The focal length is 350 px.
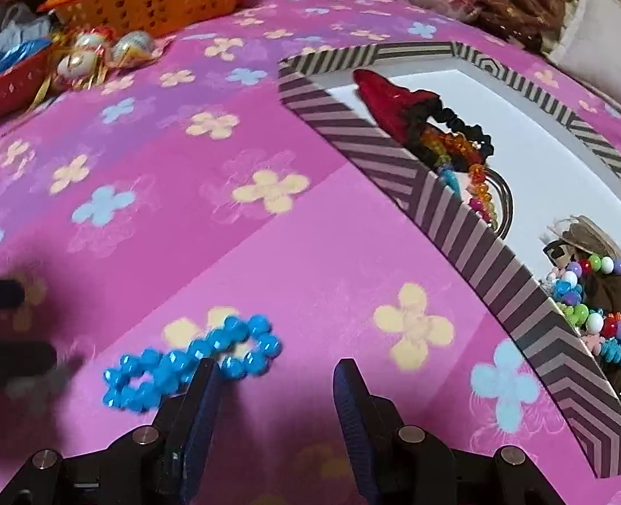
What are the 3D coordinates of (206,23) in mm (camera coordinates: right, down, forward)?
(-148, -363, 439)

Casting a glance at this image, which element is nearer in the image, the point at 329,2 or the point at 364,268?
the point at 364,268

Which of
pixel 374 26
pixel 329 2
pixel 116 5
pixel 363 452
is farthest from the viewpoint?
pixel 329 2

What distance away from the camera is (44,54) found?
0.27 metres

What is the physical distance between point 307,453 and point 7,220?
25.5cm

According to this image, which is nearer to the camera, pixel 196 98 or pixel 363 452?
pixel 363 452

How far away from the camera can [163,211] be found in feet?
0.61

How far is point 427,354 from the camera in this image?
5.53 inches

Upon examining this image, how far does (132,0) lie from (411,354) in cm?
51.4

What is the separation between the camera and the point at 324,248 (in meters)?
0.17

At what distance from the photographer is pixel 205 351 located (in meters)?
0.13

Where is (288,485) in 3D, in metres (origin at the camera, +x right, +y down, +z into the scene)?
(-0.006, 0.085, 0.106)

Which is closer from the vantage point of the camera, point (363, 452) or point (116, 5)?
point (363, 452)

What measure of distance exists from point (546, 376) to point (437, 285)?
0.236 feet

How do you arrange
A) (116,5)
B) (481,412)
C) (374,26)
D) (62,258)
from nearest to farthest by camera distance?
(481,412) < (62,258) < (116,5) < (374,26)

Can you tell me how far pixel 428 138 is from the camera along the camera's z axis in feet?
0.64

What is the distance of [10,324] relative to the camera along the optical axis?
5.35 inches

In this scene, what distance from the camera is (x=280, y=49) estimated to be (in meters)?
0.33

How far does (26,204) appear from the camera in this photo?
0.633 feet

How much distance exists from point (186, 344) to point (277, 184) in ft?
0.35

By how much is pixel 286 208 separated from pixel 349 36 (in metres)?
0.33

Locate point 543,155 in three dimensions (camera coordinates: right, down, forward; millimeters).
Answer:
(201, -86, 241)

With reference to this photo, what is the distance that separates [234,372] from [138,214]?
115 millimetres
